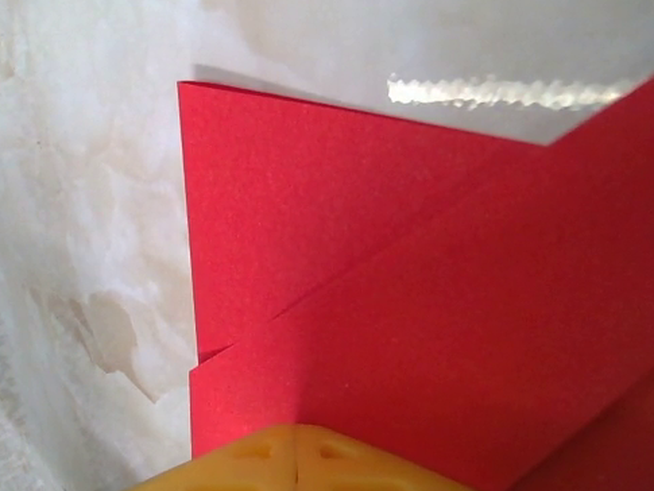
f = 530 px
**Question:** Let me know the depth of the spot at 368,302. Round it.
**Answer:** Depth: 0.07 metres.

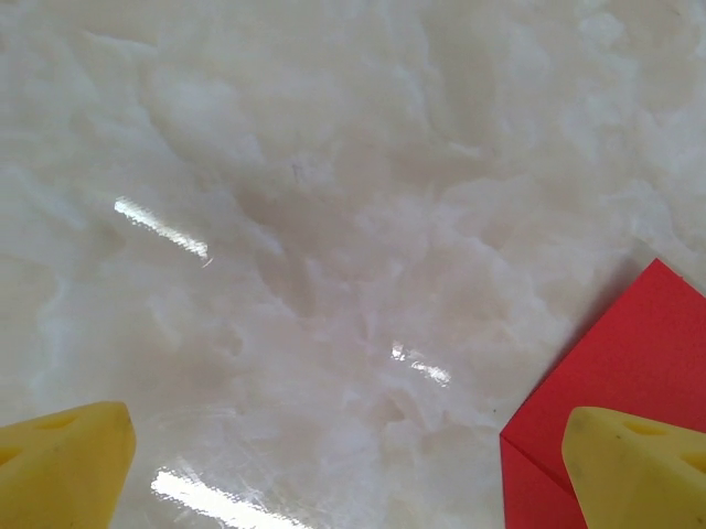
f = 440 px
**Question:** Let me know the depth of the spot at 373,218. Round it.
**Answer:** Depth: 0.17 metres.

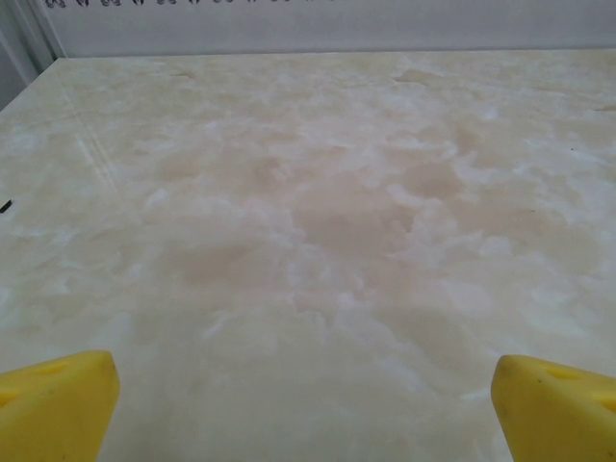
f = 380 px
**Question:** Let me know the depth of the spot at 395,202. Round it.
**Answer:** Depth: 0.23 metres.

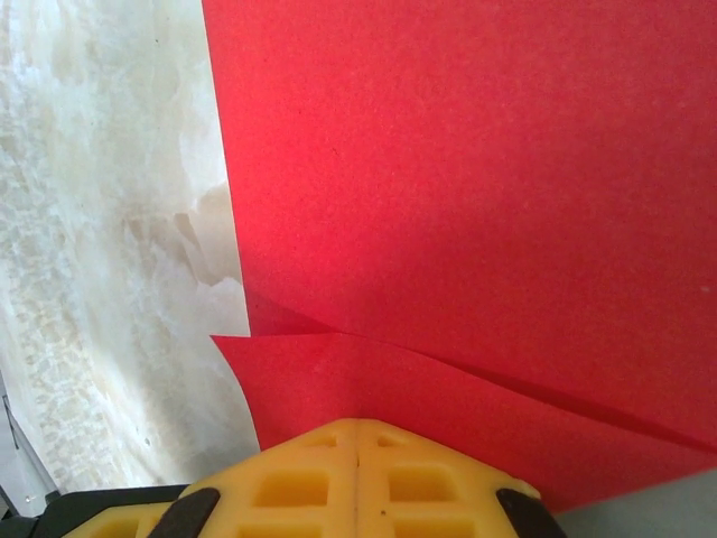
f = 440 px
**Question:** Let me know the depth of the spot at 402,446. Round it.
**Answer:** Depth: 0.08 metres.

